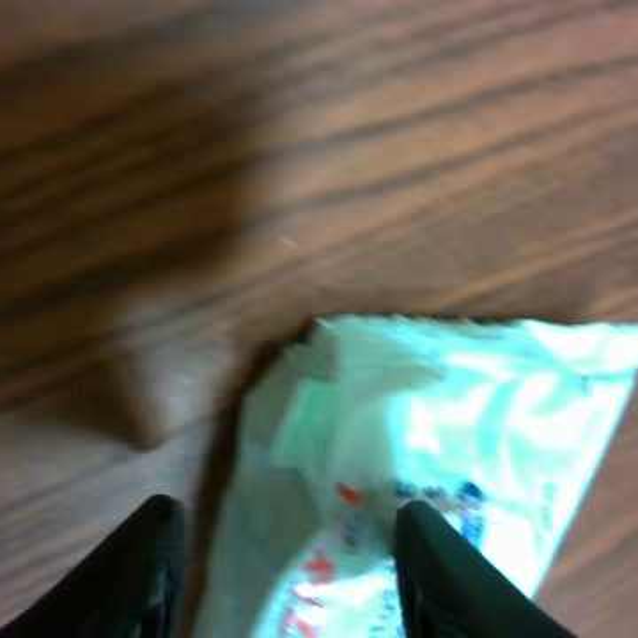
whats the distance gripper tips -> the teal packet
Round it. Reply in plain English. From the end effector fingertips to the teal packet it is 3 cm.
